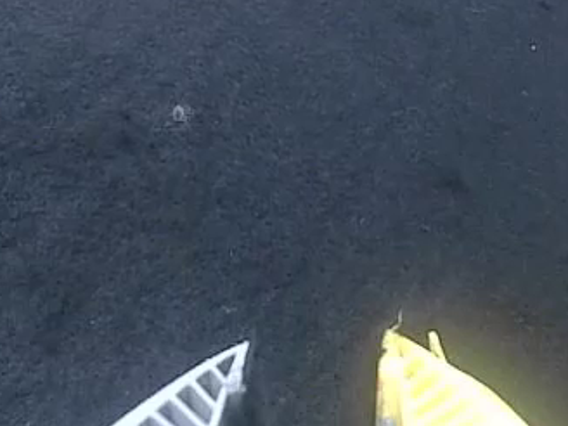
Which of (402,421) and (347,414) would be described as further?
(347,414)

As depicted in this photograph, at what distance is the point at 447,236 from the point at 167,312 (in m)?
0.107

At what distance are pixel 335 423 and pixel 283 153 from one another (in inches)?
4.47

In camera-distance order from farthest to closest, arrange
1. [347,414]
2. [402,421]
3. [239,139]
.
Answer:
[239,139]
[347,414]
[402,421]

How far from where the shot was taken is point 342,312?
10.02 inches

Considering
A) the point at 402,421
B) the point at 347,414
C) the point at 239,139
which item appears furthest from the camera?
the point at 239,139

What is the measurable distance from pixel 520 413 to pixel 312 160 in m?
0.121

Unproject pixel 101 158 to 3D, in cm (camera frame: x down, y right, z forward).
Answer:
(-1.9, -6.4, 28.5)

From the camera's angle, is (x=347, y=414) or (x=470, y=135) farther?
(x=470, y=135)

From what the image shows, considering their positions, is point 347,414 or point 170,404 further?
point 347,414

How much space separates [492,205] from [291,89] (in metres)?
0.097

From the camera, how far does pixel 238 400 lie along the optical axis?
123 millimetres

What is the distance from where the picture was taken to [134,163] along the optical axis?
0.938ft

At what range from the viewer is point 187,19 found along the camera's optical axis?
0.354 metres

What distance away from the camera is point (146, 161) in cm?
28.7

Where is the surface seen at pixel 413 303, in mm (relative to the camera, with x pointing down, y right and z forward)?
(31, 43, 262)

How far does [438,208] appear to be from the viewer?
29.5 cm

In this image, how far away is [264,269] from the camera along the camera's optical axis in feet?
0.859

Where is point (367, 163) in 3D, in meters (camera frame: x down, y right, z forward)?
(-0.019, 0.033, 0.306)

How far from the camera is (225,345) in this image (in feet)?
0.780

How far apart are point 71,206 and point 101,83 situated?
0.222 feet

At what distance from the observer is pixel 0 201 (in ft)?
0.866

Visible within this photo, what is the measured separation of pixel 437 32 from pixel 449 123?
70mm
